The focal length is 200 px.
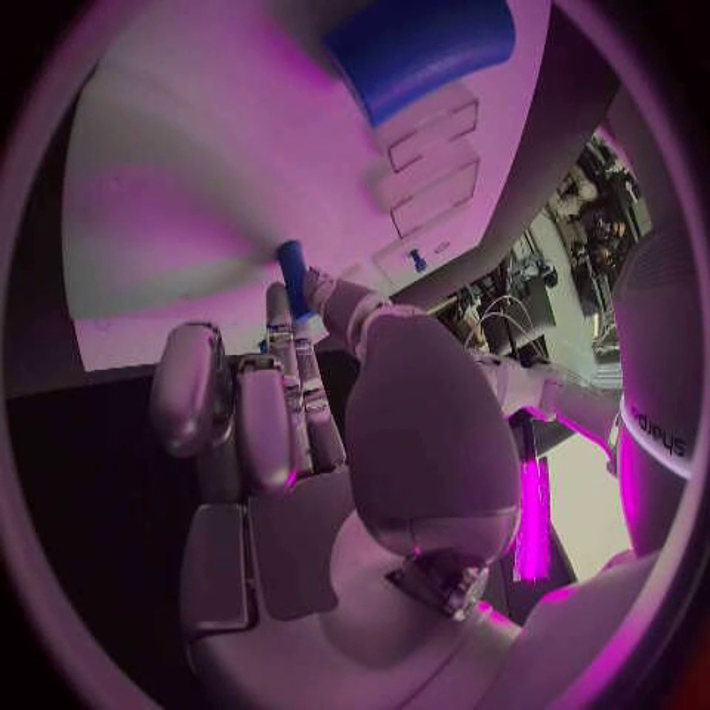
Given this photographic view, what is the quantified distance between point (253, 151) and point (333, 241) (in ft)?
0.303

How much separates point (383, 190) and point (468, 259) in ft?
1.038

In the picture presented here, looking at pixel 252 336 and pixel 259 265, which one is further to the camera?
pixel 252 336

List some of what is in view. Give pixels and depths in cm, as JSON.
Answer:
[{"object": "small blue peg", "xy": [295, 275], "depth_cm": 11.4}]

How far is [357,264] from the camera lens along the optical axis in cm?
20.0

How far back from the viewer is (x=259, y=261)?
0.437 feet

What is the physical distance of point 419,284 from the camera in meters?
0.368

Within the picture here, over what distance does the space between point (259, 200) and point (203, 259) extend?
50mm

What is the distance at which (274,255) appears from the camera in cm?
13.6

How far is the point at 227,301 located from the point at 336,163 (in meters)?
0.128

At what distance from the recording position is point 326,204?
11.5 cm

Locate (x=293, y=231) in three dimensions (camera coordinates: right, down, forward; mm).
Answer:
(-39, -68, 124)

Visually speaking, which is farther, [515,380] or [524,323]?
[524,323]

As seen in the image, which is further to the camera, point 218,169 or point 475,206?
point 475,206

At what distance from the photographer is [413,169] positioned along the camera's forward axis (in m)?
0.093

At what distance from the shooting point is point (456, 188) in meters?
0.111

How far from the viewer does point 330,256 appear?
0.169 meters

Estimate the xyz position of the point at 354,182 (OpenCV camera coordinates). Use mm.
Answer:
(2, -86, 107)
